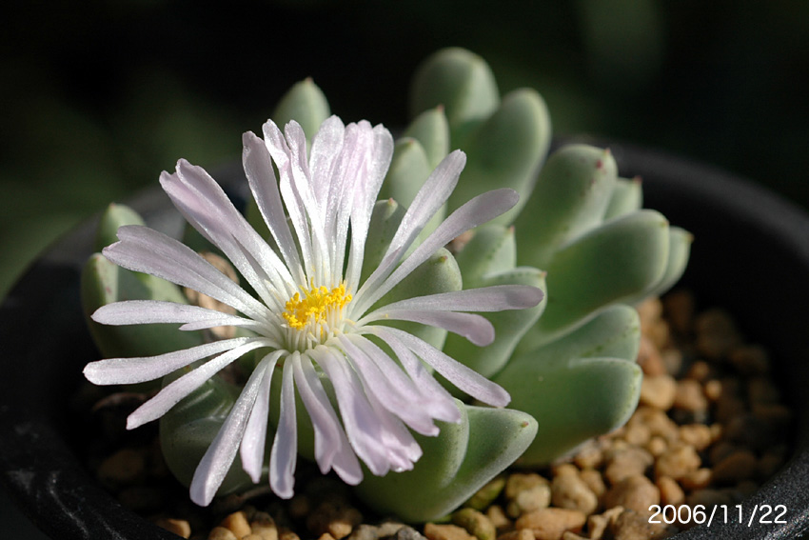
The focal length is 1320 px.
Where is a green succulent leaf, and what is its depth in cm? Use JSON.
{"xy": [451, 465], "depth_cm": 7.8}
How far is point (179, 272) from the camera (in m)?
0.08
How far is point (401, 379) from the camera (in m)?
0.07
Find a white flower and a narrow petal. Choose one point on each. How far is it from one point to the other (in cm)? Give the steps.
White flower: pixel (309, 307), depth: about 8.2 cm
Narrow petal: pixel (474, 298), depth: about 7.8 cm
Gap in the image plane: about 1.0 cm
Depth gap = 8.2 - 7.8 = 0.4 cm
Total distance = sqrt(gap in the image plane^2 + depth gap^2) = sqrt(1.0^2 + 0.4^2) = 1.1 cm
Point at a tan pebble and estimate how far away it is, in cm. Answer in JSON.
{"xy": [633, 494], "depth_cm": 8.8}
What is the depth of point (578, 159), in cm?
9.1
